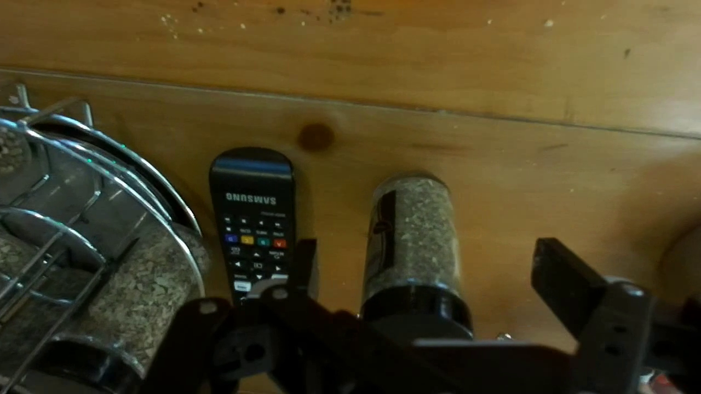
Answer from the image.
Tell me the depth offset from the spot at column 342, row 322 to the black remote at column 253, row 219. Reply in plain English.
The range offset of the black remote at column 253, row 219 beyond the spot at column 342, row 322 is 11.5 cm.

Which is at a greater distance from the camera, the spot at column 414, row 319 or the spot at column 480, row 77? Reply in plain English.
Of the spot at column 414, row 319 and the spot at column 480, row 77, the camera is farther from the spot at column 480, row 77.

What's the depth to the jar at column 419, row 235? Reply in plain English.
The jar at column 419, row 235 is at a depth of 16.6 cm.

How far would I have to move to get from the jar at column 419, row 235 to the black remote at column 253, row 219 in a straight line? Reply in plain English.
The jar at column 419, row 235 and the black remote at column 253, row 219 are 9.0 cm apart.

Depth of the spot at column 265, row 303 from the viewer? Reply in plain English.
In this image, the depth of the spot at column 265, row 303 is roughly 11.0 cm.

Please determine whether the spot at column 420, row 377 is closer to the camera than the spot at column 82, row 123. (yes/no)
Yes

